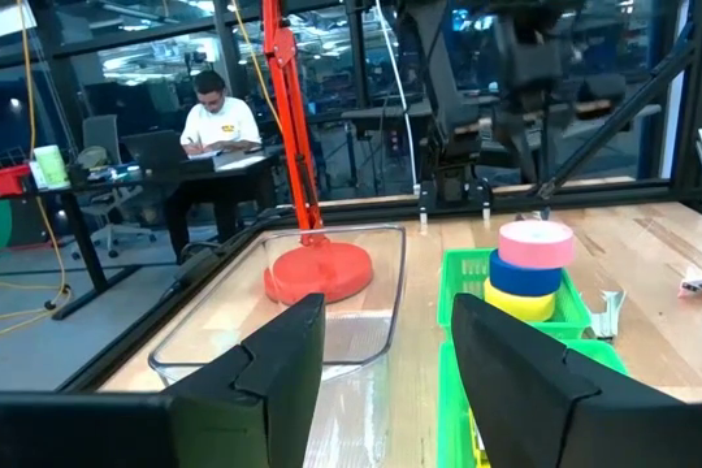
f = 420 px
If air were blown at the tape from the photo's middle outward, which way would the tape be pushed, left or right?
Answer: Right
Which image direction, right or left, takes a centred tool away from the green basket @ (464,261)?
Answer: Left
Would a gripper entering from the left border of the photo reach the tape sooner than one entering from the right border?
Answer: No
